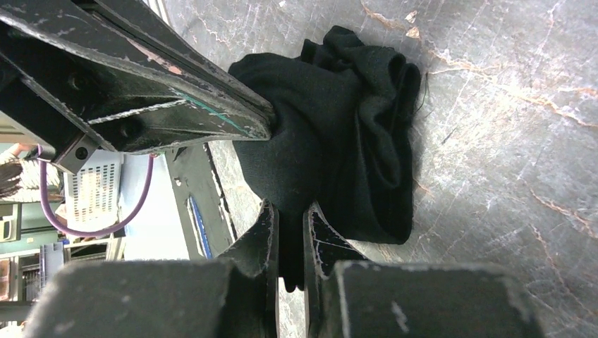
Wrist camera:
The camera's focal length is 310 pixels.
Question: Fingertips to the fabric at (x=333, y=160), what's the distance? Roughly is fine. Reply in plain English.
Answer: Around 3 cm to the fabric at (x=333, y=160).

